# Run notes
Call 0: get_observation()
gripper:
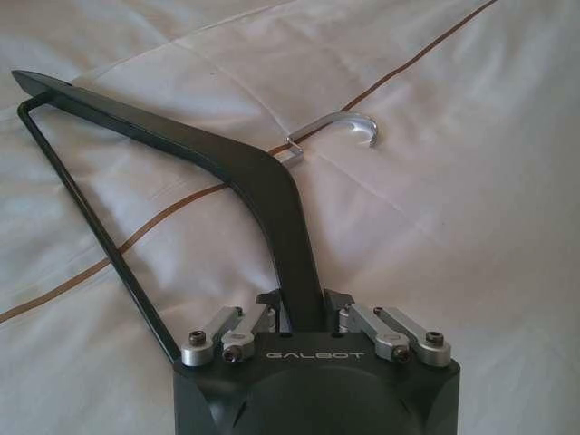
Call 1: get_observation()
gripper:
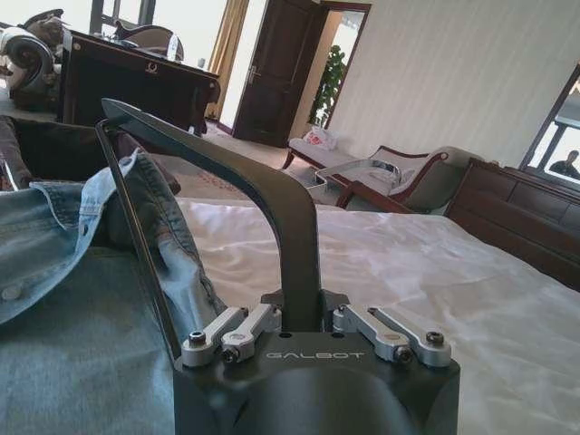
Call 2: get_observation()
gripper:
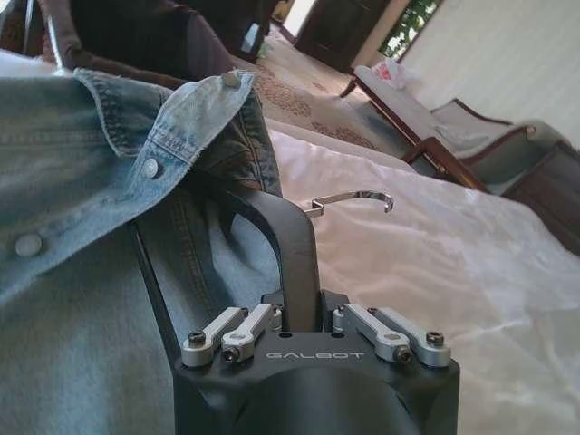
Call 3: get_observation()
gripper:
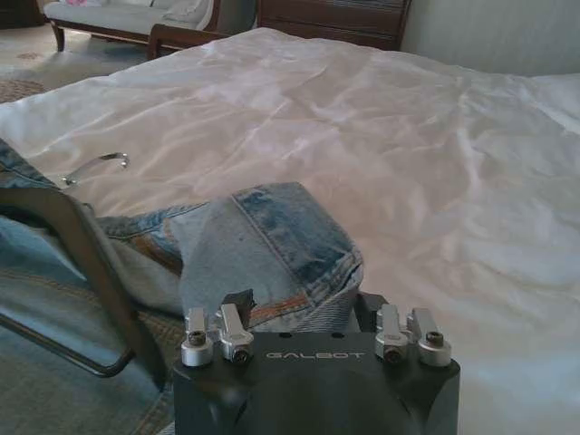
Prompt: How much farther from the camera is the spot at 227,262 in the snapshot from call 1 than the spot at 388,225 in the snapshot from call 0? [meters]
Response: 0.426 m

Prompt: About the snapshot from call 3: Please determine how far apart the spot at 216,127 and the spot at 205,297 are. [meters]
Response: 0.430 m

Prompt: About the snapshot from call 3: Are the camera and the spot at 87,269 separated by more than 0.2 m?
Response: yes

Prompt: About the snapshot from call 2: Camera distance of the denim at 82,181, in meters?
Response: 0.279 m

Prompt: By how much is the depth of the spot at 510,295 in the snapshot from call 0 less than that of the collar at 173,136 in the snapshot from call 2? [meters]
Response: 0.056 m

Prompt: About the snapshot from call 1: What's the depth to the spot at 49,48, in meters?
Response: 3.110 m

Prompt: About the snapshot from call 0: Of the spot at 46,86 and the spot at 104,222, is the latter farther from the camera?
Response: no

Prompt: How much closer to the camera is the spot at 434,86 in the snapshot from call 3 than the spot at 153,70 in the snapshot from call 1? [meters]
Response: 1.791 m

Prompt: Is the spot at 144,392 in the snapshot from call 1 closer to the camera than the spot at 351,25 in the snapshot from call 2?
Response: yes

